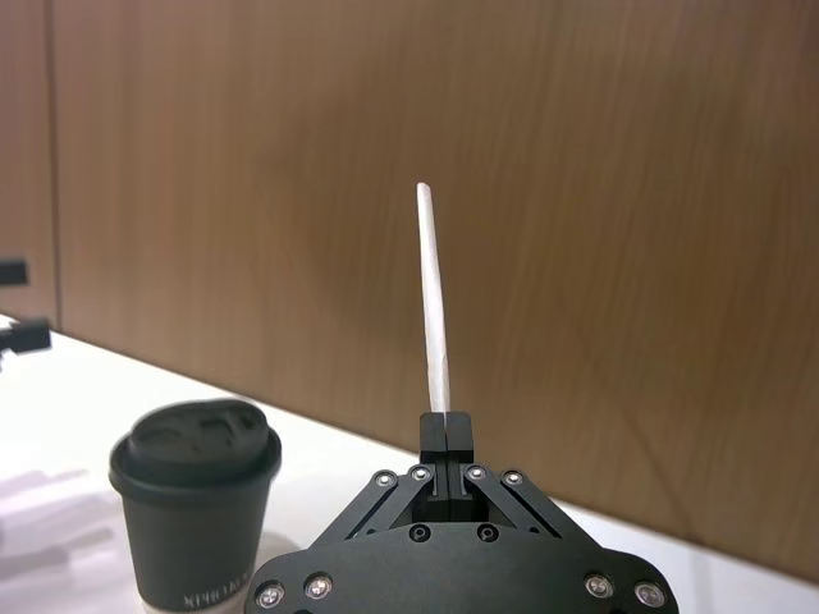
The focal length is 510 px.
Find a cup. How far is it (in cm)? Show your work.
Position in the image: (182, 527)
Edges: (126, 523), (271, 486)
Apparent span = sqrt((271 - 126)^2 + (523 - 486)^2) = 150 px
Real span ≈ 7.4 cm
Depth = focal length * real span / apparent span = 510 * 7.4 / 150 = 25.2 cm
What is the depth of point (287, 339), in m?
0.520
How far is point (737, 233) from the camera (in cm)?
35.4
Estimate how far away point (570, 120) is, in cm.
37.9
